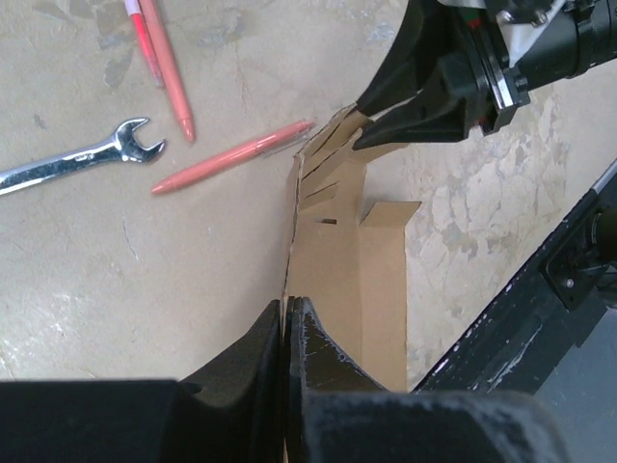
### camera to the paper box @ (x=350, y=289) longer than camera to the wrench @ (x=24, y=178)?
Yes.

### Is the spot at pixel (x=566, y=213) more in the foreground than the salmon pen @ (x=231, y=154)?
No.

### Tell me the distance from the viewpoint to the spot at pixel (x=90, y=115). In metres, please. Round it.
0.30 metres.

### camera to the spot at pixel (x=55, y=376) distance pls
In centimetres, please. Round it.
29 centimetres.

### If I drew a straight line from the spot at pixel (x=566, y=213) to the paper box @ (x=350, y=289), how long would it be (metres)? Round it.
0.30 metres.

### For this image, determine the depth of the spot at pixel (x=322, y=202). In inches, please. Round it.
14 inches.

